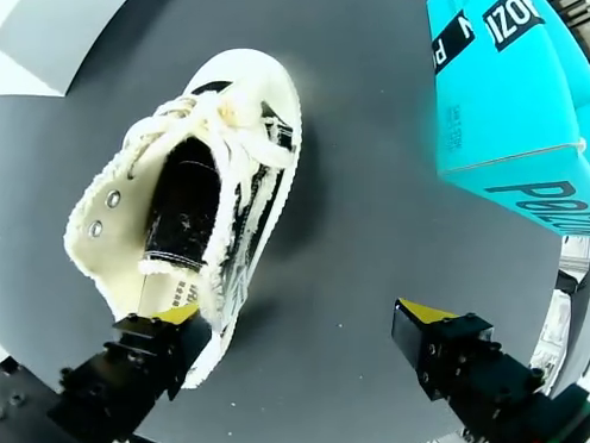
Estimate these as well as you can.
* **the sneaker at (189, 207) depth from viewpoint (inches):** 5
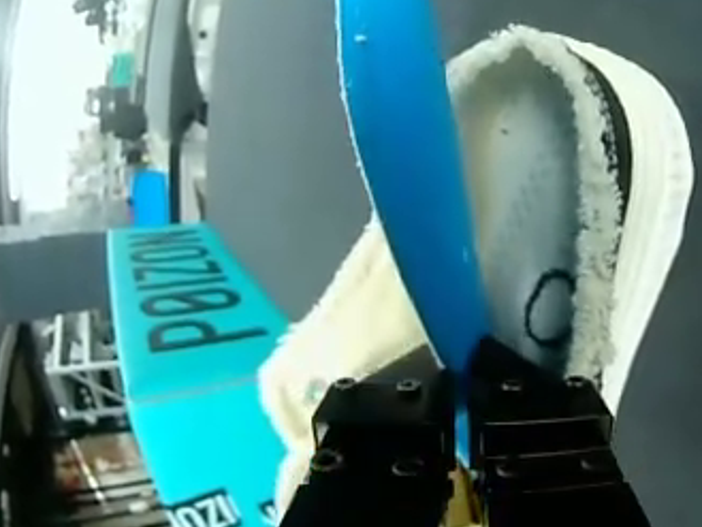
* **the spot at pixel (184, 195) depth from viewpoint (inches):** 50
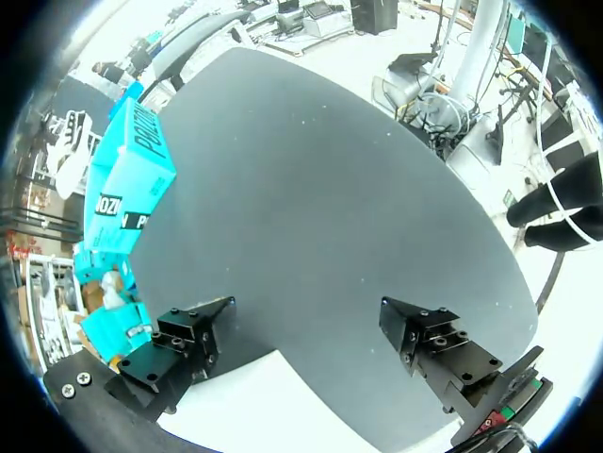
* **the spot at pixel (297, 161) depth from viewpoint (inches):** 12
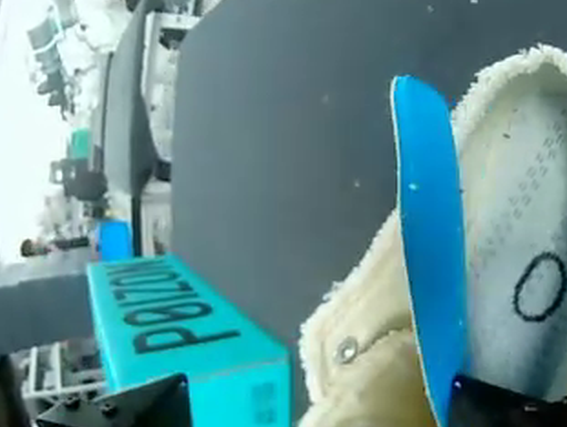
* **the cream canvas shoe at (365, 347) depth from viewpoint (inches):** 5
